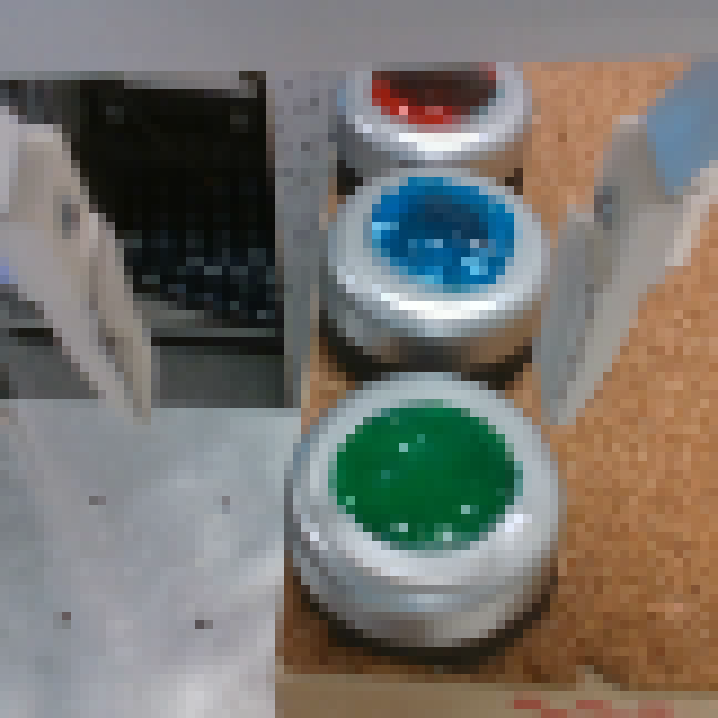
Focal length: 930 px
[request] If I'm looking through this camera, how far away is the spot at (4, 314)?
[reply] 187.0cm
[request] Could you check which is nearer to the camera, the spot at (465, 332) or the spot at (261, 465)?
[reply] The spot at (465, 332)
[request] Is it more than 50cm from the camera to the spot at (376, 110)?
[reply] No
